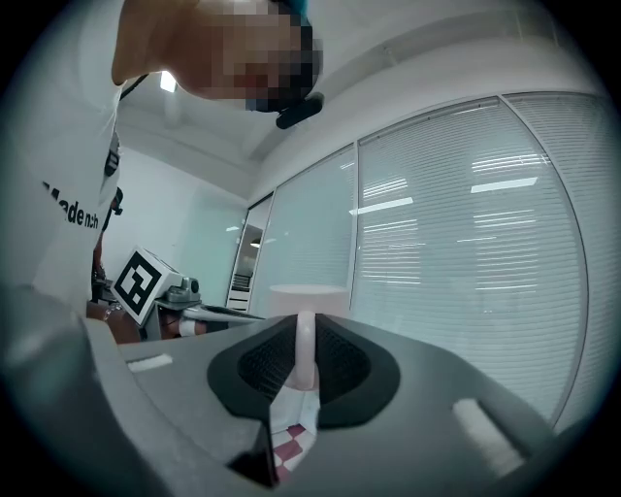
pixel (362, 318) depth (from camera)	69.1 centimeters
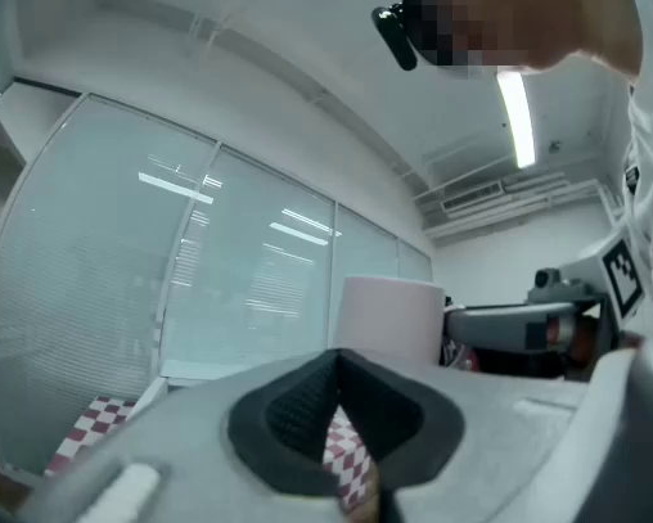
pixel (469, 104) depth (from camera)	155.8 centimeters
